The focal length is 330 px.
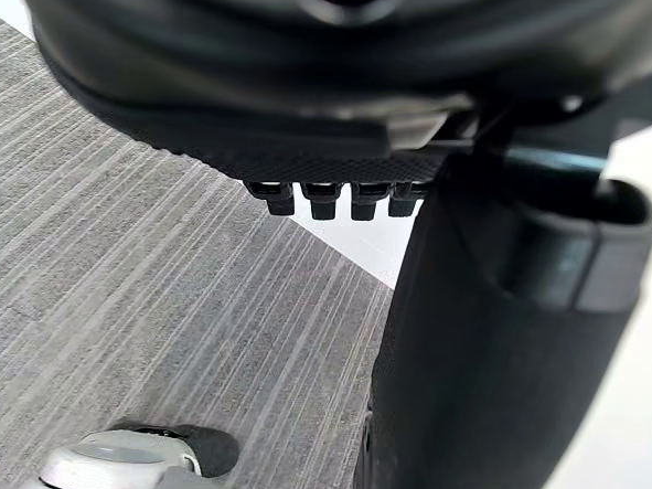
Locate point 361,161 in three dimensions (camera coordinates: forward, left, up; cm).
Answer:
(6.7, -0.7, 1.7)

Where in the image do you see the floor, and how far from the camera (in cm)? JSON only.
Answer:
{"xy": [137, 265], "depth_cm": 59.1}

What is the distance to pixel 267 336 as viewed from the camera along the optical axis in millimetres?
630

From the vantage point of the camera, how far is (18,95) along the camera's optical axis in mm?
628

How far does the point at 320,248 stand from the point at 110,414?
0.482 meters

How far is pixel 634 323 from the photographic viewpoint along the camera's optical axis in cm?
39.4

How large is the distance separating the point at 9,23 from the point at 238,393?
85.0 cm

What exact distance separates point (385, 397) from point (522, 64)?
59 mm

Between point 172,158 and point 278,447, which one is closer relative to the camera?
point 278,447

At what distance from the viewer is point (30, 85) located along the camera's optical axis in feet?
2.117

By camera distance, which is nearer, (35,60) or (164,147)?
(164,147)

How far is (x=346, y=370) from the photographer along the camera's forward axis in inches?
26.26

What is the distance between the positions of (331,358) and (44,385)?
1.511 feet

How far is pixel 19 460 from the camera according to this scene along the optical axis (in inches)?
16.74

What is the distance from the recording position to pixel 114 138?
67.1 centimetres

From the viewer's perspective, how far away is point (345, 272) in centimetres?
76.3

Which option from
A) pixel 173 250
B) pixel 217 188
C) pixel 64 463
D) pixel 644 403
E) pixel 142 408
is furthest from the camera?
pixel 217 188

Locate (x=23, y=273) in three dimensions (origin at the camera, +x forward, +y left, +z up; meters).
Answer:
(0.519, 0.467, -0.045)
